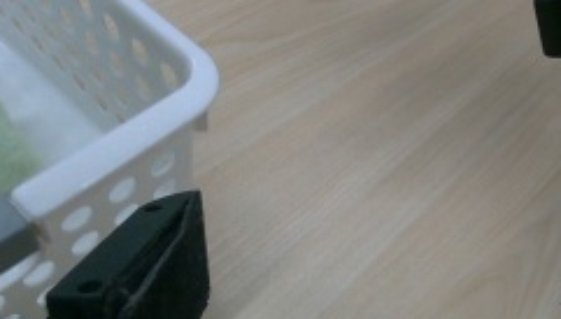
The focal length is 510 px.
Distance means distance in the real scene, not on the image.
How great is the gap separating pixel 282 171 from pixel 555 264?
13.6 cm

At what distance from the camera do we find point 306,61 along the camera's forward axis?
288 millimetres

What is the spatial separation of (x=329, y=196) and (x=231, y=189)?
44mm

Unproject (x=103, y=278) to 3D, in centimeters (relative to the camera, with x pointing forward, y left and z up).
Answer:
(6.9, 2.3, -1.6)

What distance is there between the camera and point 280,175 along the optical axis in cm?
23.6

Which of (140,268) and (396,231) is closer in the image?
(140,268)

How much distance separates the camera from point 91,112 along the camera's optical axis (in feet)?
0.77

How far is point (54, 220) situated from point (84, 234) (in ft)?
0.12

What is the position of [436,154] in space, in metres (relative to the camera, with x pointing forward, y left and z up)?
(0.256, -0.081, 0.003)

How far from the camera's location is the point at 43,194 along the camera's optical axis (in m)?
0.12

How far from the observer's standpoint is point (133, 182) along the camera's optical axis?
160 millimetres

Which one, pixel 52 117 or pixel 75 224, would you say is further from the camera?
pixel 52 117

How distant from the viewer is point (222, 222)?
0.22m

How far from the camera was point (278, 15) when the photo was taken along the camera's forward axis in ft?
1.02

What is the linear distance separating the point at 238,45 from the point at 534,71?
18.8 centimetres

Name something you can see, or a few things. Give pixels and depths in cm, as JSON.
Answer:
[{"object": "basket wall", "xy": [131, 78], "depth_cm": 18.9}]

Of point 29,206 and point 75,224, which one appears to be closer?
point 29,206

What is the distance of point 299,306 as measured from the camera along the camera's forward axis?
197 mm
